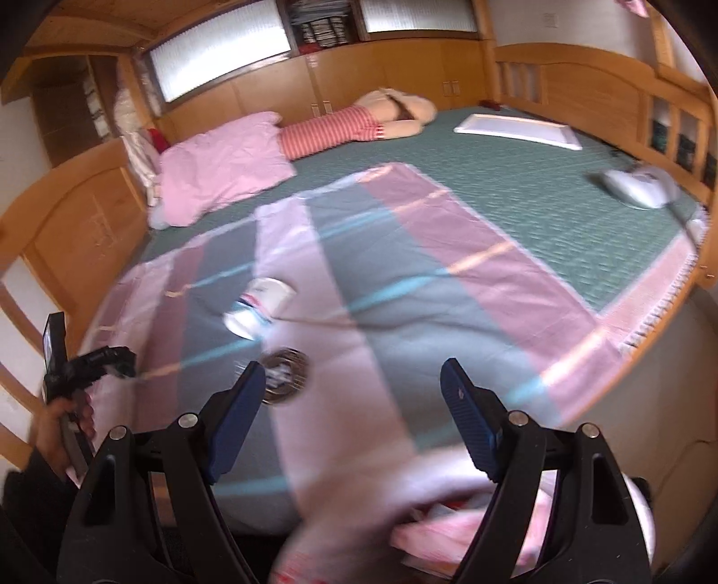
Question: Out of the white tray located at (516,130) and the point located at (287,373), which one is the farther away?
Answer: The white tray is farther.

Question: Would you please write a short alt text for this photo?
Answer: A gripper's view of a bedroom with a wooden-framed bed, partly covered by a striped sheet.

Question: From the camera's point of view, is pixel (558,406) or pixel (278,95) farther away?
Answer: Pixel (278,95), by depth.

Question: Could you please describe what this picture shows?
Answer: A dark two-jawed gripper is in front of a large bed with bedding and a few scattered items on it, while a hand holding another device is visible at the left edge.

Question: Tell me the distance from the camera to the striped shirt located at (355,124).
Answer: 94.9 cm or so.

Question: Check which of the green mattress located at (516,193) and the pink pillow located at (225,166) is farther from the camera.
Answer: The pink pillow lies farther out.

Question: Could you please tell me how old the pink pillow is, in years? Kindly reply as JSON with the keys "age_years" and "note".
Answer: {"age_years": null, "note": "The pillow's age can't be told from the photo."}

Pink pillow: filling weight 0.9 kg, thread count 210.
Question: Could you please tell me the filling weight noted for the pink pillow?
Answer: The filling weight noted for the pink pillow is 0.9 kg.

